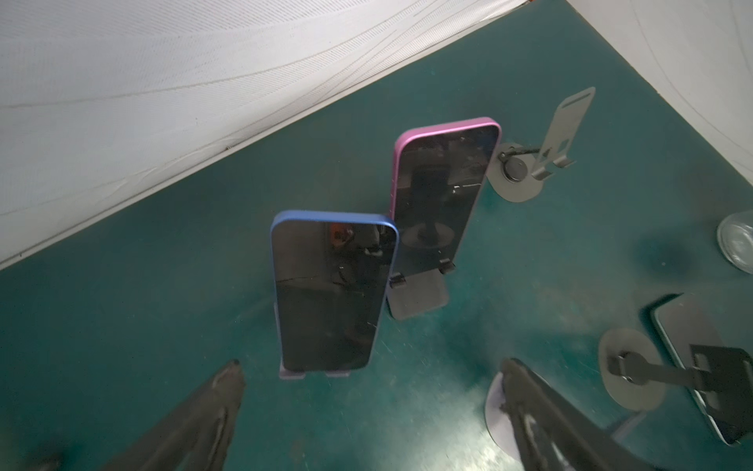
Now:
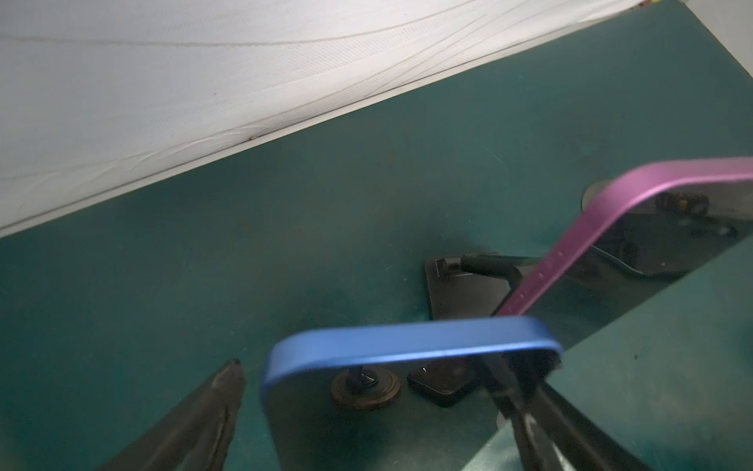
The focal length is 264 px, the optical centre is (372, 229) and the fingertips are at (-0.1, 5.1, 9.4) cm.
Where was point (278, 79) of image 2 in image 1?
[242, 101]
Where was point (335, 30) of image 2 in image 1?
[279, 61]
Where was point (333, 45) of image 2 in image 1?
[280, 71]
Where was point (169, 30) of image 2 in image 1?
[162, 81]
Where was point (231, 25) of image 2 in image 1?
[203, 71]
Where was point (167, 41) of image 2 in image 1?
[161, 88]
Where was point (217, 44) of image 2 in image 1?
[195, 85]
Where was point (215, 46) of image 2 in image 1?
[193, 86]
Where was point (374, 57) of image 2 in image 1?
[315, 74]
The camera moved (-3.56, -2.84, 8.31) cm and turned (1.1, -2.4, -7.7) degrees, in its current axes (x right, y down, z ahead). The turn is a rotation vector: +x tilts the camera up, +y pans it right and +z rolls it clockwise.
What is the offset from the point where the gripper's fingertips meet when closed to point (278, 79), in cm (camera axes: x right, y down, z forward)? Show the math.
In image 1: (242, 101)
Lens distortion: small, but non-square pixels can throw off triangulation
Depth ≈ 21.9 cm
Right of the camera ≈ -7.8 cm
Down from the camera ≈ -11.6 cm
Offset = (right, down, depth) - fingertips = (-7.8, -11.6, 21.9) - (-0.1, 5.1, 9.4) = (-7.7, -16.7, 12.5) cm
Between the fingers? no
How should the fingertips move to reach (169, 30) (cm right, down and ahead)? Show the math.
In image 1: (162, 81)
Lens distortion: small
Without the rotation = (162, 81) rotated by (-1.1, 2.4, 7.7) degrees = (202, 67)
Disparity in y = 67 - 30 = 37 px
Pixels from centre = 67 - 229 = -162 px
Depth = (focal length × move down - pixels from centre × move ahead) / disparity = (264 × (-2.84) - (-162) × 8.31) / 37 = (-749.76 - (-1346.22)) / 37 = 596.46 / 37 = 16.1 cm
Right of the camera ≈ -12.4 cm
Down from the camera ≈ -11.3 cm
Offset = (right, down, depth) - fingertips = (-12.4, -11.3, 16.1) - (-0.1, 5.1, 9.4) = (-12.3, -16.4, 6.7) cm
Between the fingers? no
